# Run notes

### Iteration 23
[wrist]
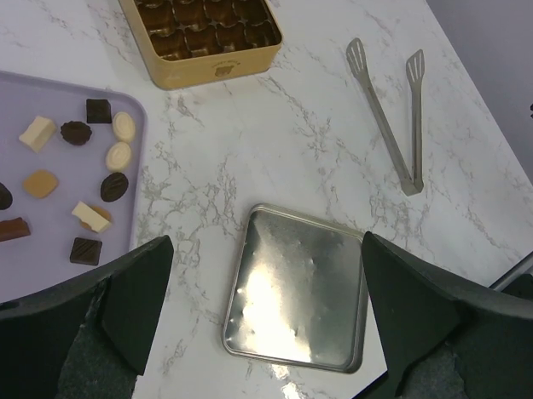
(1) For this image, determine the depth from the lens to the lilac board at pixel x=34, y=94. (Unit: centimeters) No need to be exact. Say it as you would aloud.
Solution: Thirty-nine centimetres
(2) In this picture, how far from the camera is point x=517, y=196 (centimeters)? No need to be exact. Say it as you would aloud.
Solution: Sixty-three centimetres
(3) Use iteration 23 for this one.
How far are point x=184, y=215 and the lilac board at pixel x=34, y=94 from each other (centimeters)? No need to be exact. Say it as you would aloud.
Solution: Twenty-two centimetres

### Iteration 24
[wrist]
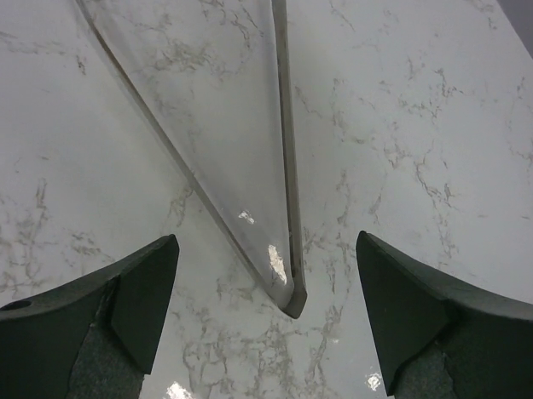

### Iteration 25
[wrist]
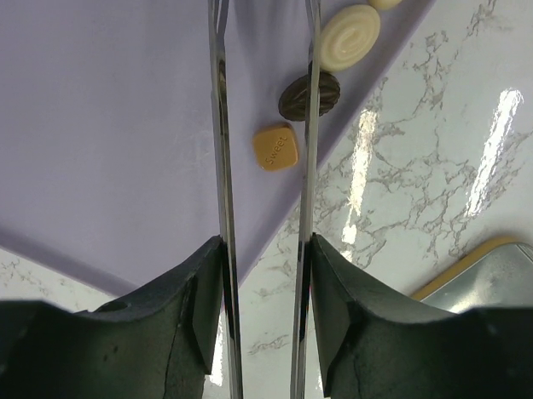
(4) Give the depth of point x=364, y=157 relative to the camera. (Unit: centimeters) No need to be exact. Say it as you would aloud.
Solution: Twenty-one centimetres
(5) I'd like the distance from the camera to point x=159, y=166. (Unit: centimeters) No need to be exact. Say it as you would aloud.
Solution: Twenty-one centimetres
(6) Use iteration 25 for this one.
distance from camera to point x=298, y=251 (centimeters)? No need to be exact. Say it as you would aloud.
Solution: Twenty-four centimetres
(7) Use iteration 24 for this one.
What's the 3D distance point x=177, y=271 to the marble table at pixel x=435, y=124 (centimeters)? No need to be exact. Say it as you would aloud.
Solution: Twenty-three centimetres

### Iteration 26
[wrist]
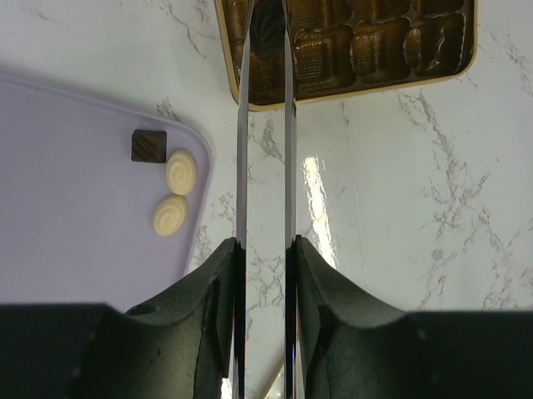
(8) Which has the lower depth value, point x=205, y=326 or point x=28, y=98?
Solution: Point x=205, y=326

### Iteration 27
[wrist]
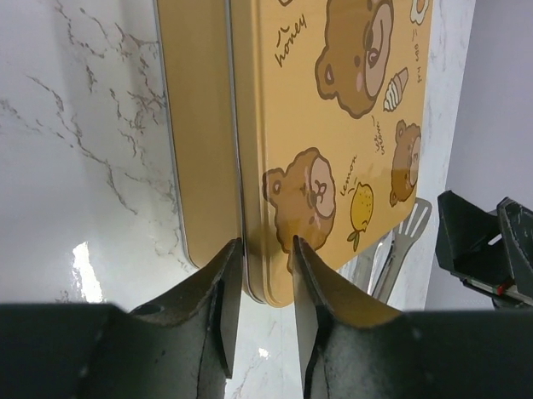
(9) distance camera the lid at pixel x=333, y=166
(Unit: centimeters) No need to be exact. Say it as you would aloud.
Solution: Seventeen centimetres
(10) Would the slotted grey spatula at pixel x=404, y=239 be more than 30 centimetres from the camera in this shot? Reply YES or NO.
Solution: YES
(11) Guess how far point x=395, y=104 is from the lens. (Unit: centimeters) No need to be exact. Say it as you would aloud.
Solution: Twenty-one centimetres
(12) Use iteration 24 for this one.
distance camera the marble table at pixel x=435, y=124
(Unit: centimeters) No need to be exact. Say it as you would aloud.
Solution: Twenty-seven centimetres
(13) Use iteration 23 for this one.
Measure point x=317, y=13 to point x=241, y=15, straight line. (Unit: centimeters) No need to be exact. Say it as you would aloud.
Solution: Nineteen centimetres
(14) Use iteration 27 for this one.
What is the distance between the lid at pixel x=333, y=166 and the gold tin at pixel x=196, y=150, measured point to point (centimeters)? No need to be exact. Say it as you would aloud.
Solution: Seven centimetres
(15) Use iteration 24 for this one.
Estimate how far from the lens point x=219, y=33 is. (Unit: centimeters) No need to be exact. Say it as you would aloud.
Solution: Twenty-three centimetres
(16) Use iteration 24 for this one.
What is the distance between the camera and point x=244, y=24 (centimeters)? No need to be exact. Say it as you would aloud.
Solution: Twenty-four centimetres
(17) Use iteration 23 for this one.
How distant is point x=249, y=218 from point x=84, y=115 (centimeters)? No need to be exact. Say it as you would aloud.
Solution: Twenty-three centimetres
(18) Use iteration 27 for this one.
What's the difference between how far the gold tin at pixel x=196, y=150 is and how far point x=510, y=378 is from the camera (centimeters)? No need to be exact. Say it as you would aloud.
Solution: Twelve centimetres
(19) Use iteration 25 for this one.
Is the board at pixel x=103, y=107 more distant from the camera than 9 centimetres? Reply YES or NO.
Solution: YES
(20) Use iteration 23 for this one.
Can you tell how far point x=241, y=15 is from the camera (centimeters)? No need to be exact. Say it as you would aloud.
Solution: Forty-six centimetres
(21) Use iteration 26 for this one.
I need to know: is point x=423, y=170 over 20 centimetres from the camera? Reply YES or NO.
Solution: YES
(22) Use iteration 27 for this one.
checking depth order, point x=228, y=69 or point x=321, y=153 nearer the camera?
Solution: Point x=228, y=69
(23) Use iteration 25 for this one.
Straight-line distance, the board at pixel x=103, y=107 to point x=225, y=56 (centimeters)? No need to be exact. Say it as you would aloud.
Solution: Eight centimetres
